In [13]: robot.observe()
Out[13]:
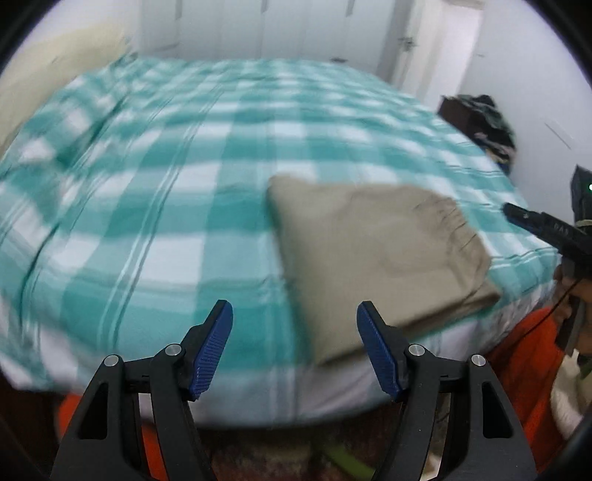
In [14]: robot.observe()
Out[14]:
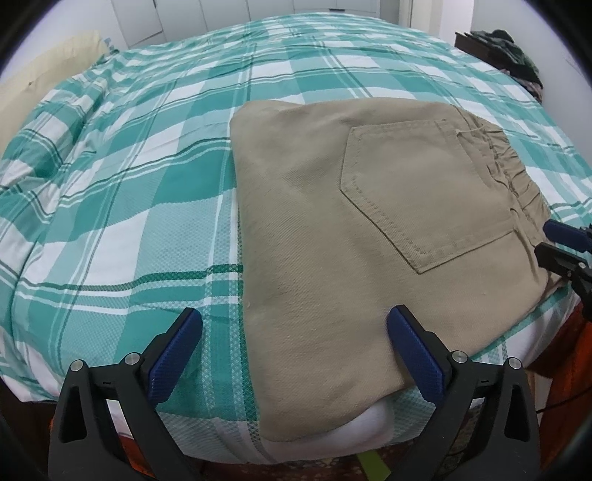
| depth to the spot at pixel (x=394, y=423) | 3 inches |
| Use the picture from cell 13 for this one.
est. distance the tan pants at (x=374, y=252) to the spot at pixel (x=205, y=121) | 20 inches |
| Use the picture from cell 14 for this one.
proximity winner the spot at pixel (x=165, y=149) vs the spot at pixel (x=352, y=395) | The spot at pixel (x=352, y=395) |
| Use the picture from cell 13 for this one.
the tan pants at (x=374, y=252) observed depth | 10 inches |
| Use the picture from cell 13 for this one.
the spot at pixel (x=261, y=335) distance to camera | 8 inches |
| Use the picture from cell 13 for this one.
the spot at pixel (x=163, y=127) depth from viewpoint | 18 inches |
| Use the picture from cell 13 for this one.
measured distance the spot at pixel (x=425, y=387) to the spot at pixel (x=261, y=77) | 44 inches |
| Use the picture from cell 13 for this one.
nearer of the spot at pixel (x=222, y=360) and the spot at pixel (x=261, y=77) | The spot at pixel (x=222, y=360) |
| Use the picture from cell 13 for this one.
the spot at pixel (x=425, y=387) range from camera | 2 inches |
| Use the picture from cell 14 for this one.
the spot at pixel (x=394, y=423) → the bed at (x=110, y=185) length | 15 inches |
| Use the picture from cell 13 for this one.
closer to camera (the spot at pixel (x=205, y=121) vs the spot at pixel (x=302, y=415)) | The spot at pixel (x=302, y=415) |
